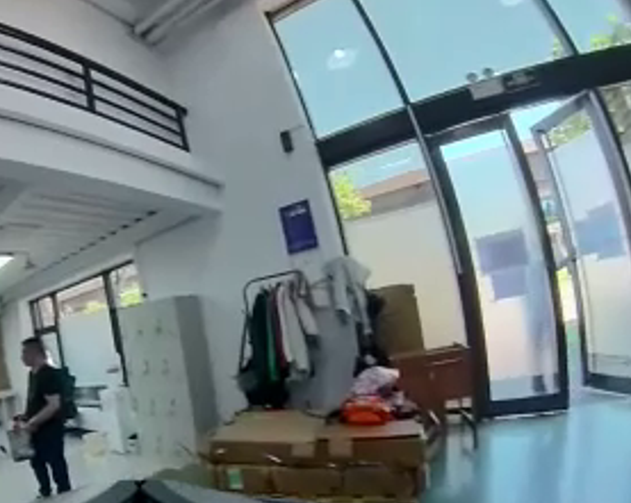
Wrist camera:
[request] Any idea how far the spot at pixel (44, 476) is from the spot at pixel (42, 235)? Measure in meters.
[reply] Roughly 2.600 m.
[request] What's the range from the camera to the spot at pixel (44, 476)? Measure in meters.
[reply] Somewhere near 1.710 m.
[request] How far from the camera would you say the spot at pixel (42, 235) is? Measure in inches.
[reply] Its depth is about 117.3 in.
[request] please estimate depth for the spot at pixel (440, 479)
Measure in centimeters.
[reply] It's about 202.9 cm away.
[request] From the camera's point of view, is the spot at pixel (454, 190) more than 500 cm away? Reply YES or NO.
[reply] NO
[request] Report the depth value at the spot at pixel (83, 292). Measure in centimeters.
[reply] That's 410.2 cm.
